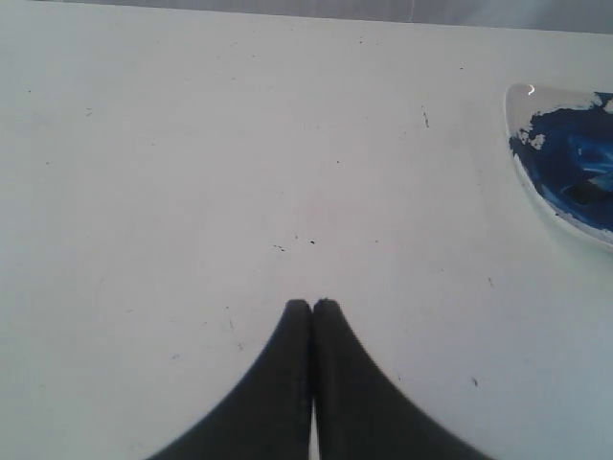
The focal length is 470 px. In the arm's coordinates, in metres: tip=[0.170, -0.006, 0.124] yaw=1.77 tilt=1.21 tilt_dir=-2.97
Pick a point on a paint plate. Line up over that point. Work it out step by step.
Paint plate: pixel (558, 128)
Spot straight below the gripper: below the picture
Gap right in the picture ≈ 0.235 m
Gap up in the picture ≈ 0.303 m
Picture right, in the arm's axes = (cos(yaw), sin(yaw)) = (cos(1.77), sin(1.77)) = (-0.198, 0.980)
Picture up, in the arm's axes = (-sin(yaw), cos(yaw)) = (-0.980, -0.198)
Move = gap right × picture right + gap up × picture up = 0.235 × (-0.198, 0.980) + 0.303 × (-0.980, -0.198) = (-0.343, 0.170) m
Goal = tip + move = (0.170, -0.006) + (-0.343, 0.170) = (-0.173, 0.164) m
Length of the move = √((-0.343)² + 0.170²) = 0.383 m
Lined up before the move (within 0.02 m)? 0.383 ≥ 0.02, so no
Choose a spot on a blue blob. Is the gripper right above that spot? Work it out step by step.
Blue blob: pixel (576, 153)
Spot straight below the gripper: below the picture
Gap right in the picture ≈ 0.235 m
Gap up in the picture ≈ 0.266 m
Picture right, in the arm's axes = (cos(yaw), sin(yaw)) = (cos(1.77), sin(1.77)) = (-0.198, 0.980)
Picture up, in the arm's axes = (-sin(yaw), cos(yaw)) = (-0.980, -0.198)
Move = gap right × picture right + gap up × picture up = 0.235 × (-0.198, 0.980) + 0.266 × (-0.980, -0.198) = (-0.307, 0.178) m
Goal = tip + move = (0.170, -0.006) + (-0.307, 0.178) = (-0.137, 0.172) m
Length of the move = √((-0.307)² + 0.178²) = 0.355 m
Lined up (within 0.02 m)? 0.355 ≥ 0.02, so no
